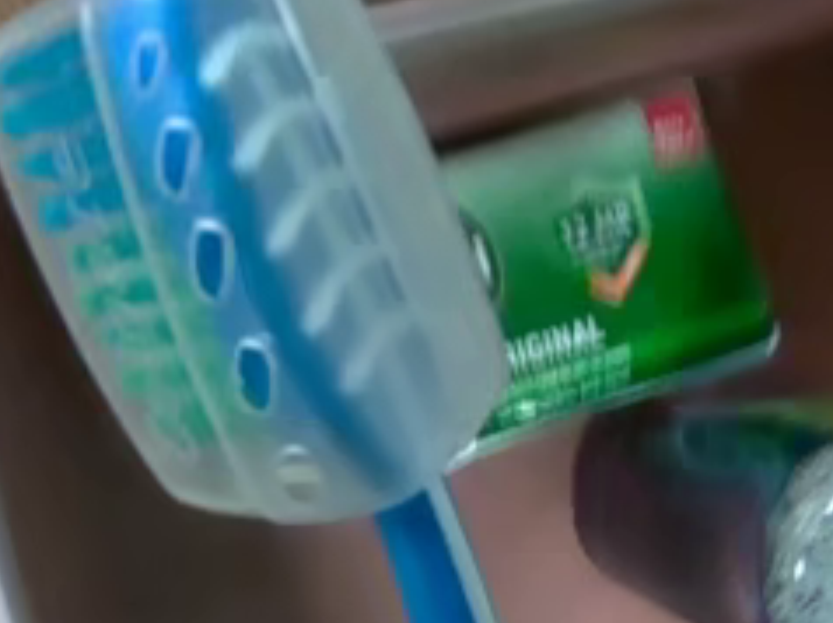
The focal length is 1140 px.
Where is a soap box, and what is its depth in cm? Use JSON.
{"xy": [593, 211], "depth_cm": 20.9}
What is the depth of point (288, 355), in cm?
7.4
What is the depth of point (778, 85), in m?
0.244
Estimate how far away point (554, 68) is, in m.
0.184
